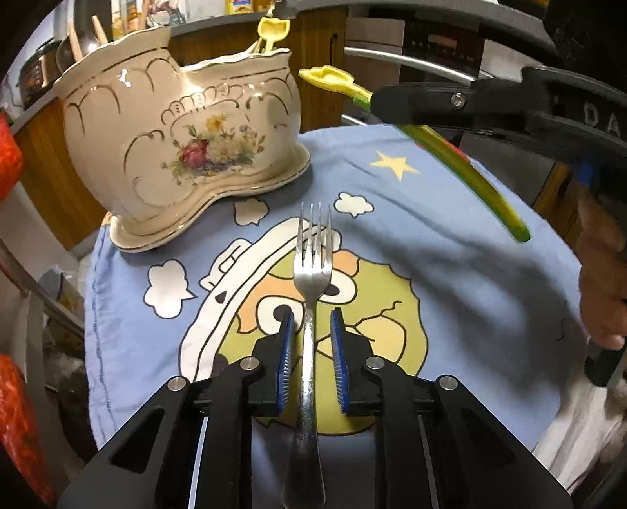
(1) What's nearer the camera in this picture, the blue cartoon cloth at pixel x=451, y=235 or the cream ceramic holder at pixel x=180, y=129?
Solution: cream ceramic holder
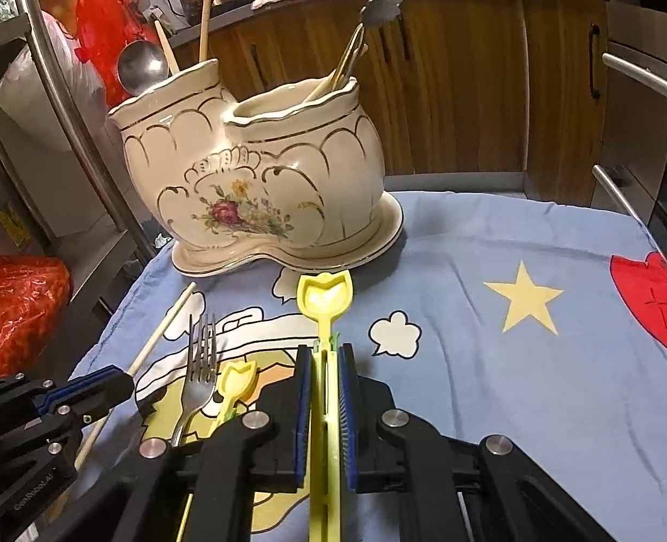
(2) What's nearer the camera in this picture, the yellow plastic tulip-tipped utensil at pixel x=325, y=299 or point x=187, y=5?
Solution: yellow plastic tulip-tipped utensil at pixel x=325, y=299
